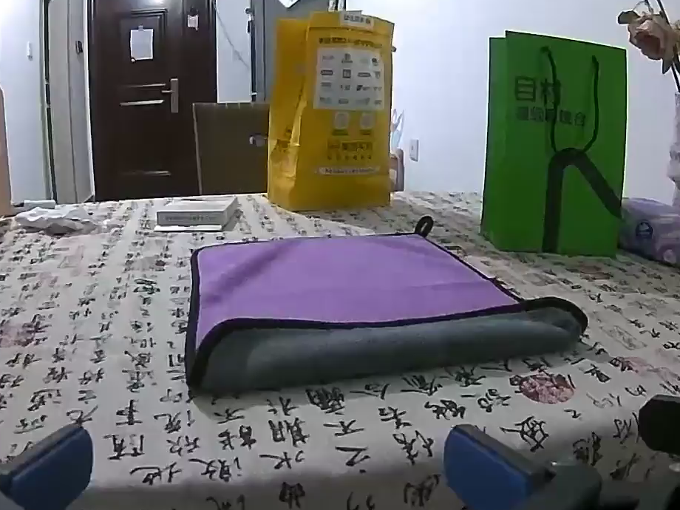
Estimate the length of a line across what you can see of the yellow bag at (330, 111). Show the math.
True span ≈ 19.2 cm
Edges: (269, 110), (390, 112)
Span in the image = √((390 − 269)² + (112 − 110)²) = 121 px
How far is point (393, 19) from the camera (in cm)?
229.7
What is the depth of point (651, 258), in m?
0.60
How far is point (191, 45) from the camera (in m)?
4.56
